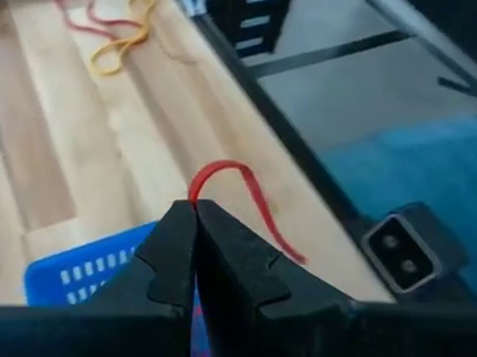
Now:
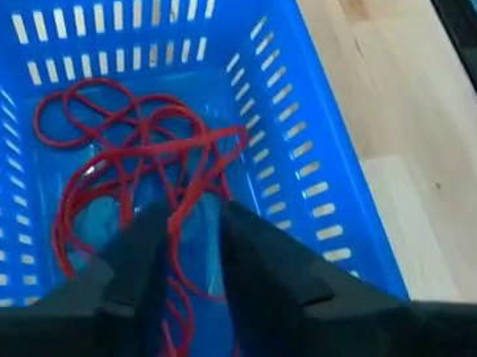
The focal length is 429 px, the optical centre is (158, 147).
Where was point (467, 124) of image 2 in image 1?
[358, 275]
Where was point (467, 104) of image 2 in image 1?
[354, 260]
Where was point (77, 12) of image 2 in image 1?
[98, 261]
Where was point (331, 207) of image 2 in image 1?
out of view
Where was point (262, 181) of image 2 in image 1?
hidden
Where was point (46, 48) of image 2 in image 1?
[80, 283]
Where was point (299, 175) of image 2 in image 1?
hidden
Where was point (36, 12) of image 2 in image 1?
[75, 267]
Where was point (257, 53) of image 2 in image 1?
hidden
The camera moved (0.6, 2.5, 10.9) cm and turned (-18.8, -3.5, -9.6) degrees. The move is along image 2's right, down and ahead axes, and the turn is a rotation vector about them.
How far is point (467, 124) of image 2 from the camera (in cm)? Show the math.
In image 1: (358, 275)
Lens distortion: small
Corrected for the turn = (358, 275) rotated by (18.8, 3.5, 9.6) degrees = (367, 165)
Parallax in x = 367 - 467 = -100 px
Pixels from centre = 367 - 158 = 209 px
Depth = (focal length × move right - pixels from centre × move ahead) / parallax = (429 × 0.6 - 209 × 10.9) / (-100) = (257.4 - 2278.1) / (-100) = -2020.7 / (-100) = 20.2 cm
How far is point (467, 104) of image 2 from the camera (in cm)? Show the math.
In image 1: (354, 260)
Lens distortion: small
Corrected for the turn = (354, 260) rotated by (18.8, 3.5, 9.6) degrees = (367, 151)
Parallax in x = 367 - 467 = -100 px
Pixels from centre = 367 - 158 = 209 px
Depth = (focal length × move right - pixels from centre × move ahead) / parallax = (429 × 0.6 - 209 × 10.9) / (-100) = (257.4 - 2278.1) / (-100) = -2020.7 / (-100) = 20.2 cm
